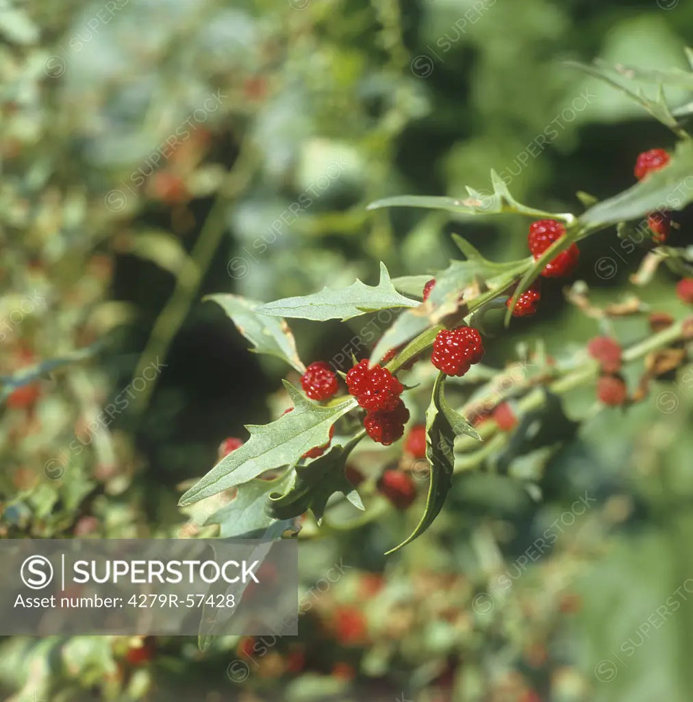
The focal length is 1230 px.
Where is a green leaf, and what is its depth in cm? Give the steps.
Position in the image: (470, 202)
Opposite edges: (372, 202), (571, 214)
Span in the image = sqrt((571 - 372)^2 + (214 - 202)^2) = 199 px
True span: about 5.2 cm
Depth = focal length * true span / span in the image = 1230 * 5.2 / 199 = 32.1 cm
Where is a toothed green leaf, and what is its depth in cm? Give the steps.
Position in the image: (272, 445)
Opposite edges: (179, 504), (353, 397)
Span in the image = sqrt((353 - 179)^2 + (504 - 397)^2) = 204 px
True span: about 5.3 cm
Depth = focal length * true span / span in the image = 1230 * 5.3 / 204 = 32.0 cm
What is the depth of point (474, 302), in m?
0.310
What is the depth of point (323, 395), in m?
0.347
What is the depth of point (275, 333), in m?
0.372
